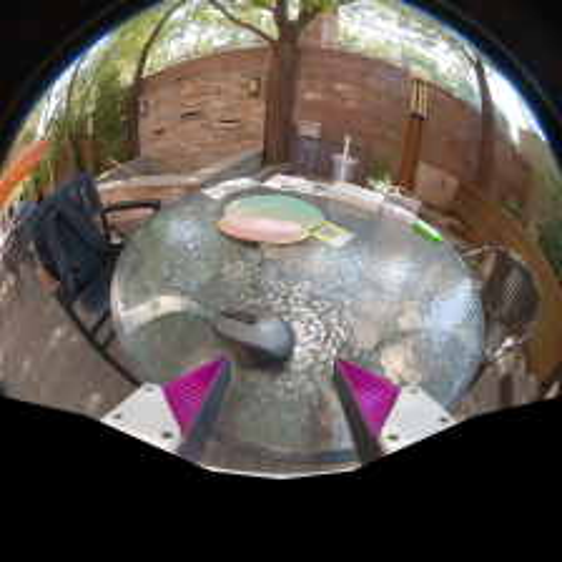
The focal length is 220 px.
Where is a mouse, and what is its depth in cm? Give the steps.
Pixel: (257, 332)
Edge pixels: (235, 355), (274, 316)
Size in pixels = √((274 - 235)² + (355 - 316)²) = 55 px
Physical size ≈ 5.7 cm
Distance = focal length × physical size / size in pixels = 220 × 5.7 / 55 = 22.8 cm
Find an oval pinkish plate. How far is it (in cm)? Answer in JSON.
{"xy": [262, 222], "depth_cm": 39.3}
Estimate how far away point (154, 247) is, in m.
0.36
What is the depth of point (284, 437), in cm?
15.7
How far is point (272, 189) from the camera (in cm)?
61.2
